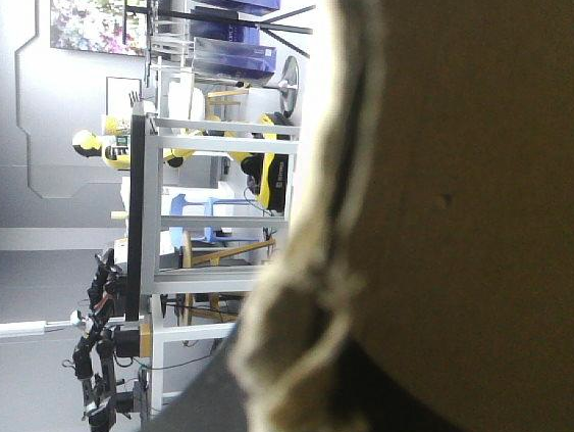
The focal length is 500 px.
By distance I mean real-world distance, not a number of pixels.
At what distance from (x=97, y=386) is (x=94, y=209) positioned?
297.9 cm

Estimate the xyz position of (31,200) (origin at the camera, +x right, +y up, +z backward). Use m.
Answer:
(-2.327, 0.142, -4.600)

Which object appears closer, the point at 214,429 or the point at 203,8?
the point at 214,429

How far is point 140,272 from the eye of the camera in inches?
72.68

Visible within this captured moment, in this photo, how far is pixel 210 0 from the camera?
6.817 feet

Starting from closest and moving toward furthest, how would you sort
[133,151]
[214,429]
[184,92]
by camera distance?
1. [214,429]
2. [133,151]
3. [184,92]

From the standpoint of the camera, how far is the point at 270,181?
3355 mm

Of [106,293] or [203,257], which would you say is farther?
[203,257]

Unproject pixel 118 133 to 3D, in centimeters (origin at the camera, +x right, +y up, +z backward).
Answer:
(-83.7, 41.2, -248.8)

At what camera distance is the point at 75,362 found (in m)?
1.842

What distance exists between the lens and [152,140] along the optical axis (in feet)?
5.700

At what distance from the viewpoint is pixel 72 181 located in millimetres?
4613

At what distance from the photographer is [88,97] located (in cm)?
443.4

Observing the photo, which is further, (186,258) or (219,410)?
(186,258)

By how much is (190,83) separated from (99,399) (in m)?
2.146

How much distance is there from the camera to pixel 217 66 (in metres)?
2.119

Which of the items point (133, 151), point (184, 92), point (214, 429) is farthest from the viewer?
point (184, 92)

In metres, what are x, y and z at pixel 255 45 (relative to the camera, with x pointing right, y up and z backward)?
(-0.137, 0.738, -2.143)

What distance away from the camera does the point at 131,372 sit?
2.392 meters

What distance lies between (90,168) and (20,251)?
0.958 metres

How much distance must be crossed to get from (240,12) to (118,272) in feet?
4.220

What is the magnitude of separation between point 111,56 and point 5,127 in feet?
3.633

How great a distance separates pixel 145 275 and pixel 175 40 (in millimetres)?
1029
